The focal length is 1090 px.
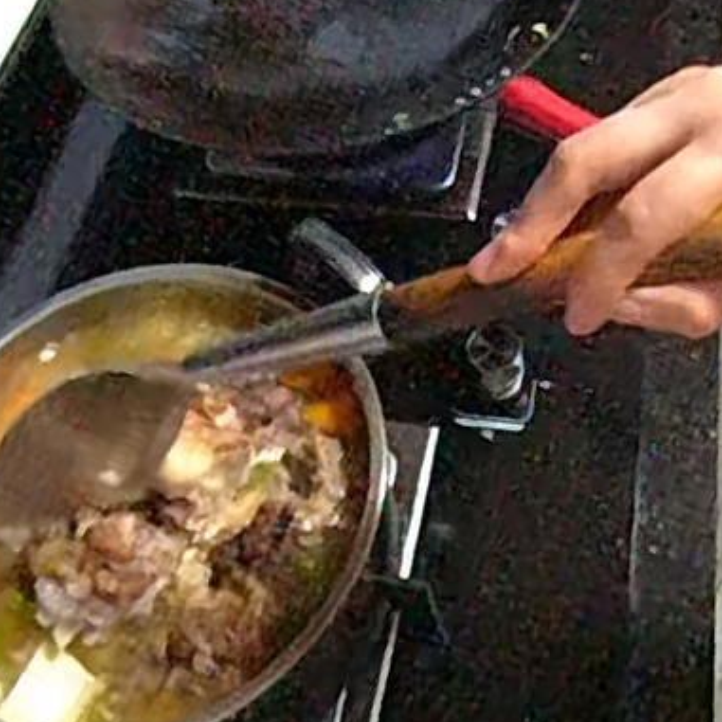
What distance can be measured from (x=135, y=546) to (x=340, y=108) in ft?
1.28

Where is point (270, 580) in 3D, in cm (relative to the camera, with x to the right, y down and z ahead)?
(-4.2, 10.4, 55.7)

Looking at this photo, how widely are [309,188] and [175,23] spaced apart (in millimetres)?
160

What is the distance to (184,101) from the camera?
2.697 feet

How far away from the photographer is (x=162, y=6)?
2.677ft

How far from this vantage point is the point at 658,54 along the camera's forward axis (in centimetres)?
84.6

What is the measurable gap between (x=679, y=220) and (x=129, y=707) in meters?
0.37

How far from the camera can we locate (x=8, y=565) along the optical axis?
594mm

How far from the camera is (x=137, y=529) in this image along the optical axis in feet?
1.86

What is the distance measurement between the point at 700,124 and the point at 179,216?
1.944 ft

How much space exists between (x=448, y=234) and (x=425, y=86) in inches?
4.45

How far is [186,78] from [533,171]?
269mm

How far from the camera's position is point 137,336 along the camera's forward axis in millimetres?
643

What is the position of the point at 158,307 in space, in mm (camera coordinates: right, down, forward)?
(-114, -32, 641)

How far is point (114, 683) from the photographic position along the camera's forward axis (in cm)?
55.6

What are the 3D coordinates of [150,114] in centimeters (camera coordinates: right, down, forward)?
(-15.7, -18.7, 82.7)

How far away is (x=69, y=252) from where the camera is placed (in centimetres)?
86.5

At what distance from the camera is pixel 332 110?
2.684ft
